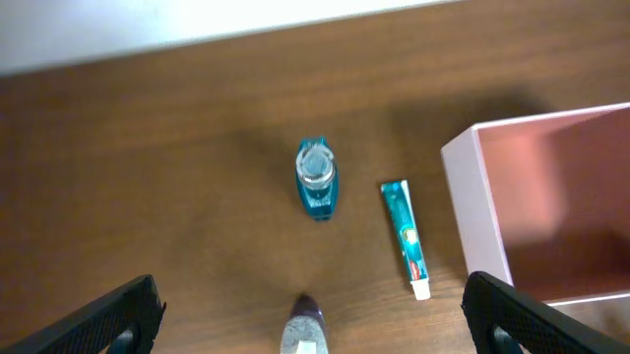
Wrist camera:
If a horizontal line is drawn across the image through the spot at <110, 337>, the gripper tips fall above it.
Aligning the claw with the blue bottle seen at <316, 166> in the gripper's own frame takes 0.001 meters to the right and 0.030 meters down.
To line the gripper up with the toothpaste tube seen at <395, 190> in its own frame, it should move 0.102 meters to the right and 0.124 meters down.
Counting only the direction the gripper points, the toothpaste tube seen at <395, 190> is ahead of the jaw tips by 0.294 meters.
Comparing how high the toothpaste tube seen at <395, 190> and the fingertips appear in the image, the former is higher.
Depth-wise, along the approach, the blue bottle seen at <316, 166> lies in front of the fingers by 0.158 meters.
